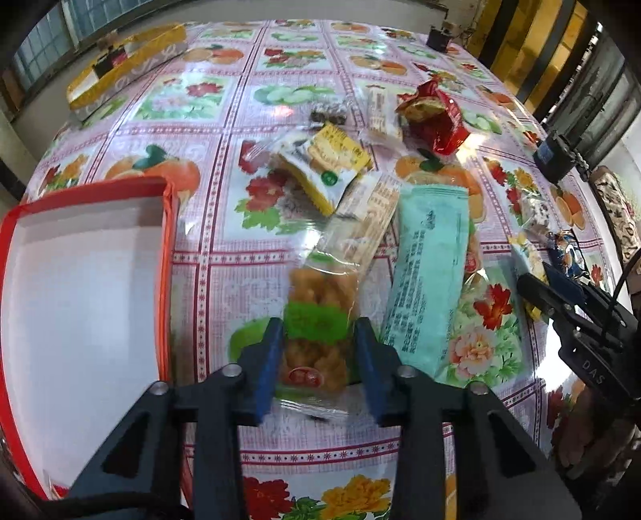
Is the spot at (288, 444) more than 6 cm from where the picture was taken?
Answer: yes
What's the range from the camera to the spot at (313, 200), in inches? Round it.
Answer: The depth is 6 in.
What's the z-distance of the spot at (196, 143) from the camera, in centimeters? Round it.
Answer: 17 cm from the camera.
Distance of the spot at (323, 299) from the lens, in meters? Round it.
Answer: Its depth is about 0.12 m.
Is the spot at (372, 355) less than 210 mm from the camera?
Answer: yes
